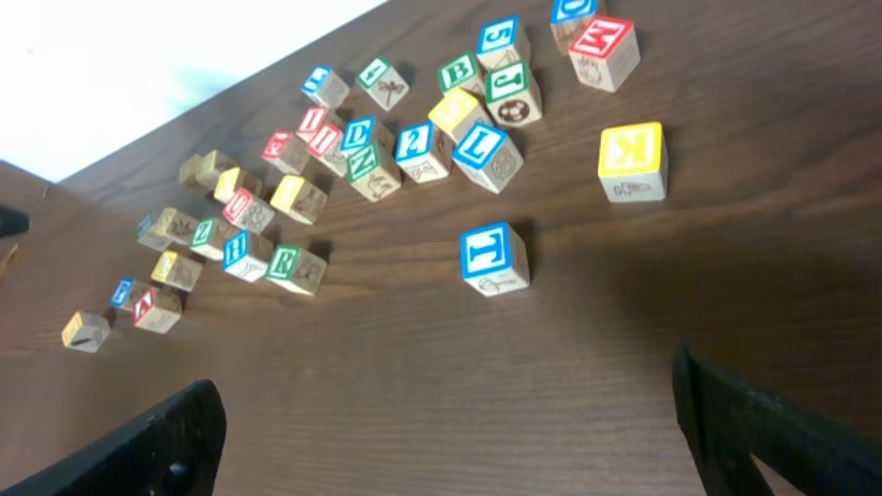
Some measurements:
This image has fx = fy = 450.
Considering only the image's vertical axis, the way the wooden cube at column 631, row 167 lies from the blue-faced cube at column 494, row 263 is up.
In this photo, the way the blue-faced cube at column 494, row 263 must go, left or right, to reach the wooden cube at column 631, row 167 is right.
